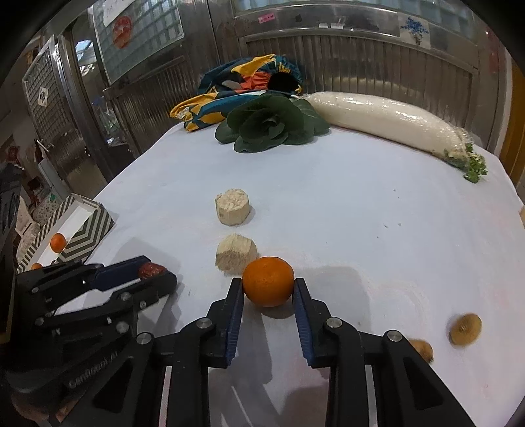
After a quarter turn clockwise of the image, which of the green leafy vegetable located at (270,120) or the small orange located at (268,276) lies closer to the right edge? the green leafy vegetable
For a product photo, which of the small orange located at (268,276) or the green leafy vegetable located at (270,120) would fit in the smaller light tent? the small orange
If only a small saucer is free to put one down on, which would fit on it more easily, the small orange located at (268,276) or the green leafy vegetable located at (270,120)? the small orange
